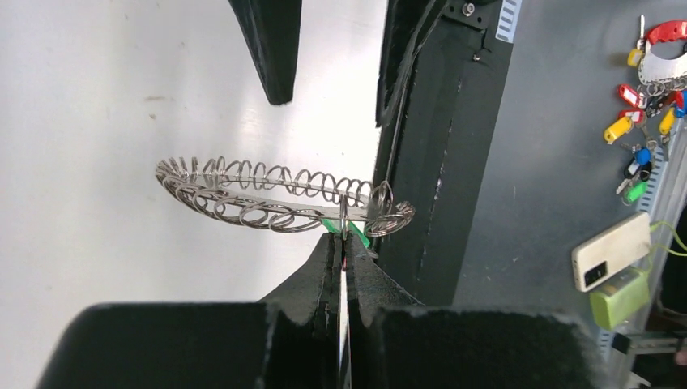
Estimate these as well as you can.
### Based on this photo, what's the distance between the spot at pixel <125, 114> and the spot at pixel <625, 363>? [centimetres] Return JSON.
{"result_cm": 88.0}

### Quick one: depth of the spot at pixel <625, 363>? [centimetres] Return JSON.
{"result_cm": 64.7}

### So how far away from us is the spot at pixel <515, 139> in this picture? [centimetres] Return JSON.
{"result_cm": 47.0}

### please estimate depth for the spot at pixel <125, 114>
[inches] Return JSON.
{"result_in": 12.5}

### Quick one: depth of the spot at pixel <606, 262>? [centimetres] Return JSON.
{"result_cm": 56.6}

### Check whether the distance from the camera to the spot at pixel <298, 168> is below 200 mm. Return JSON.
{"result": false}

